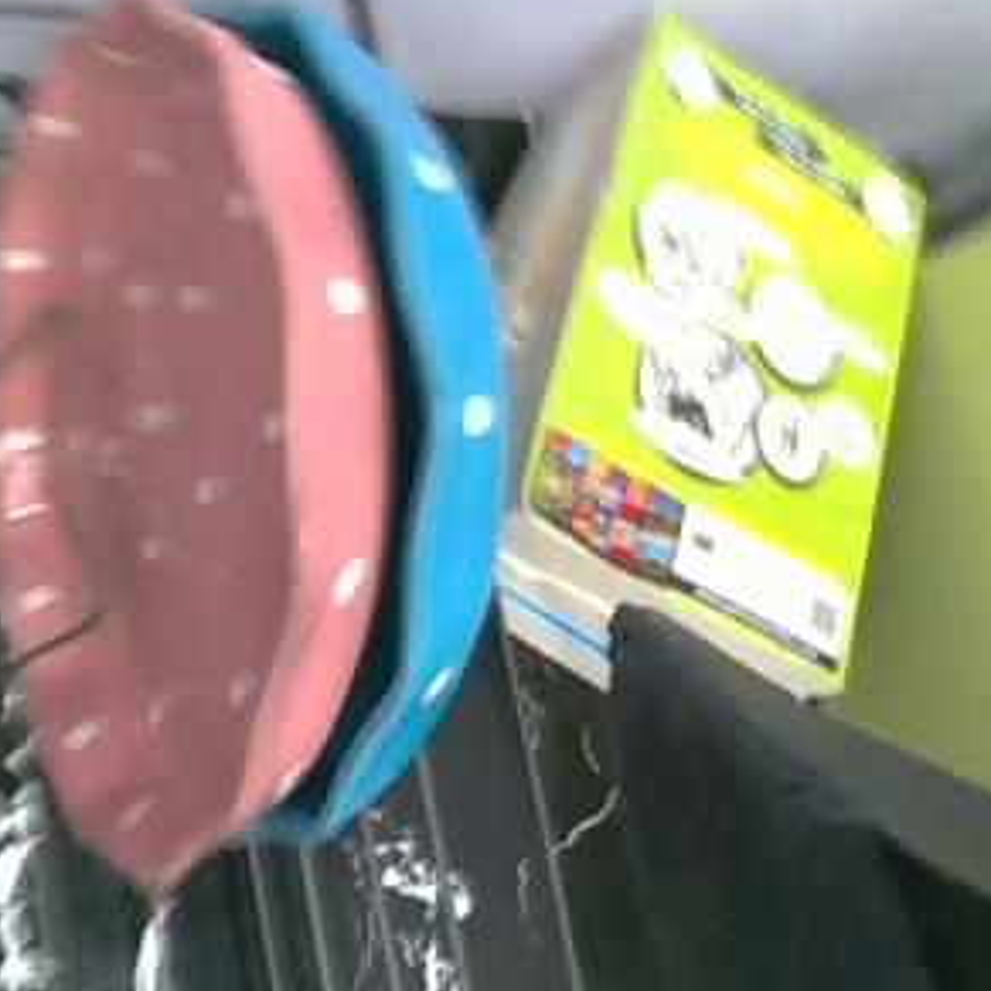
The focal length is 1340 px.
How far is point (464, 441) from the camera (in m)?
0.239
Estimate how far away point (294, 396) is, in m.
0.230
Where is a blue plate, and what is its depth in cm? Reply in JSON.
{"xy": [447, 355], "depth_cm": 23.9}
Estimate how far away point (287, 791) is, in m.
0.277
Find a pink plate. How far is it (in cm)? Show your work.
Position in the image: (189, 345)
Edges: (187, 15), (187, 873)
Apparent size = 873 − 15 = 858 px
Actual size ≈ 17.2 cm
Depth = focal length × actual size / apparent size = 1340 × 17.2 / 858 = 26.9 cm
